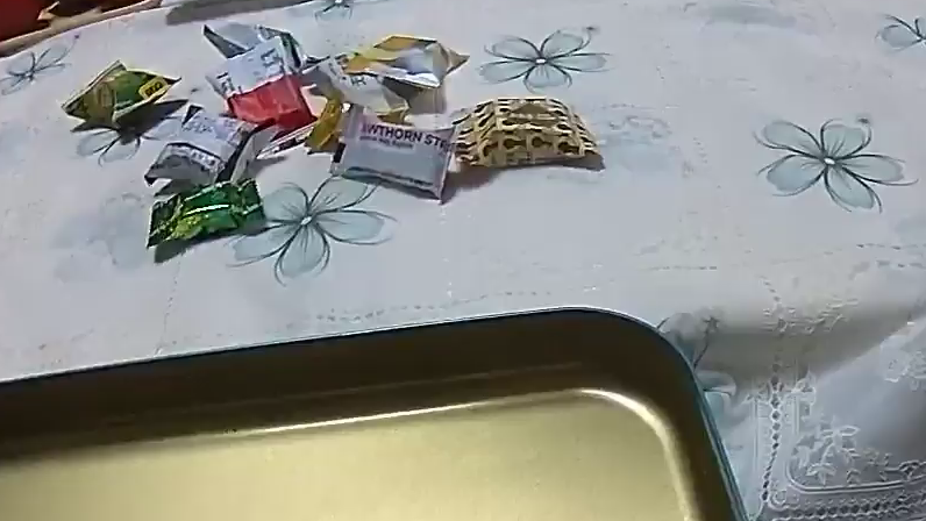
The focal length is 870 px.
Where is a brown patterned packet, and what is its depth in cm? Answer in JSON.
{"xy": [503, 131], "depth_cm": 39.4}
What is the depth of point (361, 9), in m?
0.556
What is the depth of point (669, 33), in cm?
50.2
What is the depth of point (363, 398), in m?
0.293
